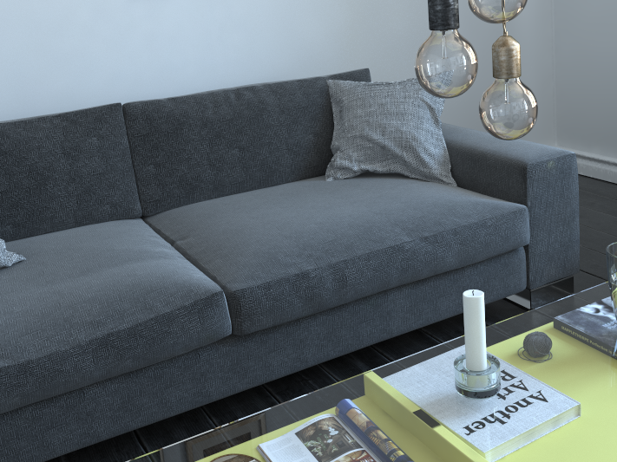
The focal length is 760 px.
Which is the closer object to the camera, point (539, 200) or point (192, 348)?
point (192, 348)

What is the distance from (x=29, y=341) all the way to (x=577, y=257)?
1.63 meters

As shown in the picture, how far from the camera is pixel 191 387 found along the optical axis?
1.91m

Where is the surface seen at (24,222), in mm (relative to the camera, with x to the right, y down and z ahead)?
(-835, -30, 2315)

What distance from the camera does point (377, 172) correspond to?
2607 millimetres

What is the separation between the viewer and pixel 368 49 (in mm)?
3215

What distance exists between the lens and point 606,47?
3.42 meters

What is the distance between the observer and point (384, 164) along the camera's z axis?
2604 mm

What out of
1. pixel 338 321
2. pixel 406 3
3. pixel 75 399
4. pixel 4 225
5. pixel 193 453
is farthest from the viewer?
pixel 193 453

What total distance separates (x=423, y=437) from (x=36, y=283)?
10.1 meters

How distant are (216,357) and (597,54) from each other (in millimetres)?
2486

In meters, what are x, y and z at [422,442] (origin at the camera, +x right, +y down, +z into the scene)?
(1.63, 2.98, 11.42)

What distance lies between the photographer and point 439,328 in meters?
2.37

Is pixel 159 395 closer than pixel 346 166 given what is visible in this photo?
Yes

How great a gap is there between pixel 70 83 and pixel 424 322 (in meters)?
1.49

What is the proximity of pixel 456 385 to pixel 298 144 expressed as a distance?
152 centimetres

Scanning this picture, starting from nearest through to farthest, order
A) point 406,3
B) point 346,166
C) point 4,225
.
point 4,225
point 346,166
point 406,3

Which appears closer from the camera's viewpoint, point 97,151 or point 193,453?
point 97,151

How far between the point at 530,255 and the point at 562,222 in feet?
0.51

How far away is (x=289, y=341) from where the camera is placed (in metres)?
2.01

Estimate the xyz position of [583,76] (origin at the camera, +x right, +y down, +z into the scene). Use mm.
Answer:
(1333, -740, 3584)

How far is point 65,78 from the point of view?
8.80 feet

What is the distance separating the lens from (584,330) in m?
11.2
